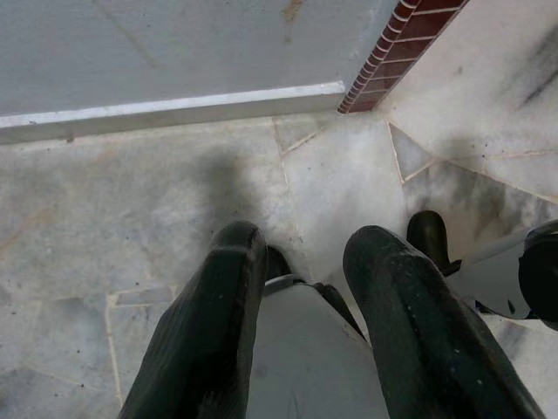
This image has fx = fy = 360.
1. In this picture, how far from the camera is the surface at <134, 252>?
about 63.8 centimeters
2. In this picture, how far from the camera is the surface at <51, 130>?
about 59.5 centimeters
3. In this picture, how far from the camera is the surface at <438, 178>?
about 66.9 centimeters
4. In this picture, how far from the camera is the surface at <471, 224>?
about 67.0 centimeters
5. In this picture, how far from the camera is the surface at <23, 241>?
about 63.9 centimeters
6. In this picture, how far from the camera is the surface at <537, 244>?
about 33.3 centimeters
